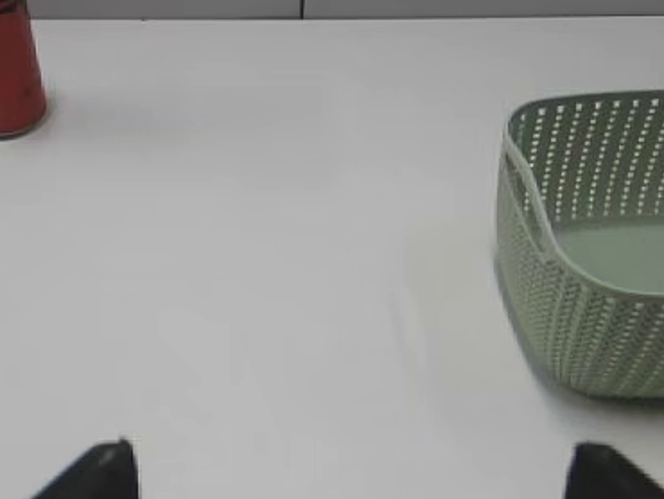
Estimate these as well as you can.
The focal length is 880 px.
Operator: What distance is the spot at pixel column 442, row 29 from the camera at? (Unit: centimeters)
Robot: Depth: 69.0 cm.
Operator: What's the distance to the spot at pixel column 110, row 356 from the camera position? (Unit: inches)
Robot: It's 17.1 in away.
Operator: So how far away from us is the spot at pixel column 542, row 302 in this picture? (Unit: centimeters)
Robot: Its depth is about 40.0 cm.
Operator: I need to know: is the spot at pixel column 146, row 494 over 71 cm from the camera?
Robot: No.
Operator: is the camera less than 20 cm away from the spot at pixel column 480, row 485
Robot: No.
